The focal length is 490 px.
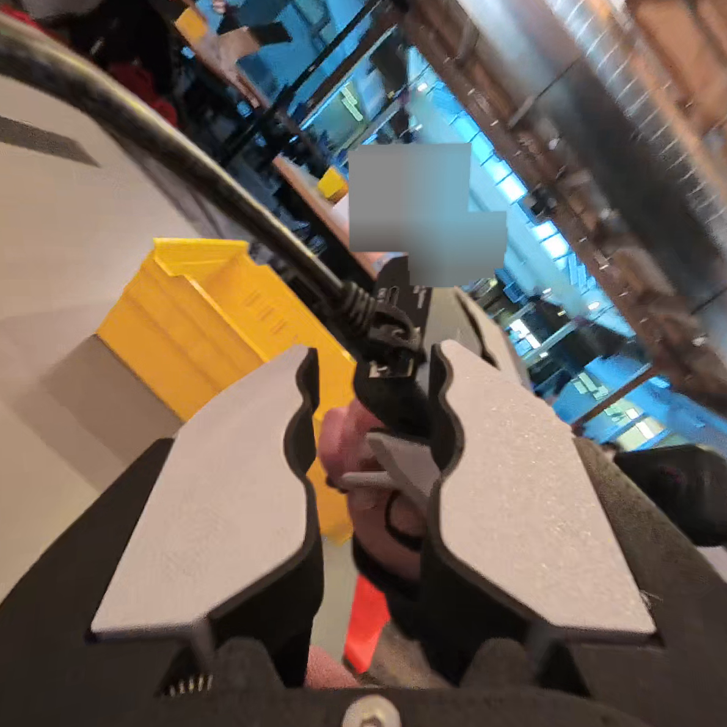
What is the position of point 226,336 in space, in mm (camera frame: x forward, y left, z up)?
(400, 109, 18)

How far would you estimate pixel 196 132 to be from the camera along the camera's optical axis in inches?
168.40

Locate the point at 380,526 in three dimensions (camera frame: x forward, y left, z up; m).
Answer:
(0.245, -0.009, -0.085)

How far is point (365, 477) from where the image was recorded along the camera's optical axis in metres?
0.193

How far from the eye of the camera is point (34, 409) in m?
0.325

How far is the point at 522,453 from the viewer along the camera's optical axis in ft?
0.286

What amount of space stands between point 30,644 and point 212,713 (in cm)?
2.7

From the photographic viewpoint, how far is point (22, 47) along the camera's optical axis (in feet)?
0.201

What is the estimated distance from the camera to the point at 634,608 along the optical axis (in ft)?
0.201

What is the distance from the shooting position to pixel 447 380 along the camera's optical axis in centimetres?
10.9

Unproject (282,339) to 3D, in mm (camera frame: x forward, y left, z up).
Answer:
(607, 98, 24)

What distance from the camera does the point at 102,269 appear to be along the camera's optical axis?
51.2cm

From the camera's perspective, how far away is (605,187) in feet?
13.785
